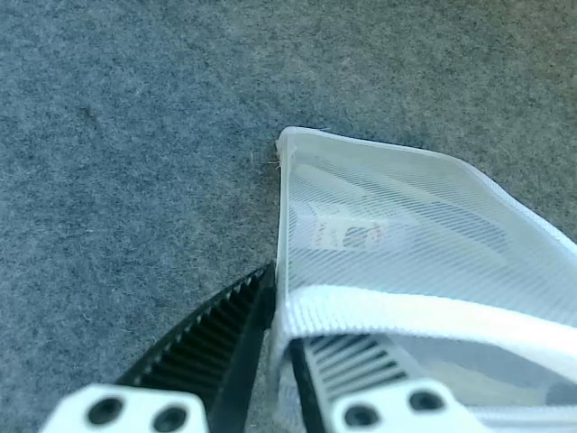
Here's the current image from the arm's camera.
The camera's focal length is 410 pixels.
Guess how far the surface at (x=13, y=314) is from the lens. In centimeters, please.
23.8
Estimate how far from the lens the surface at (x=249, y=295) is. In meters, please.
0.123
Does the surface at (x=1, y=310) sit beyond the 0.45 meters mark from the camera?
No.
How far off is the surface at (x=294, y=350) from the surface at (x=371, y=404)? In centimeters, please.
3.1
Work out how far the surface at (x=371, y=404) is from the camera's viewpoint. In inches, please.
3.0
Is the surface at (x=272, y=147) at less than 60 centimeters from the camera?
Yes.
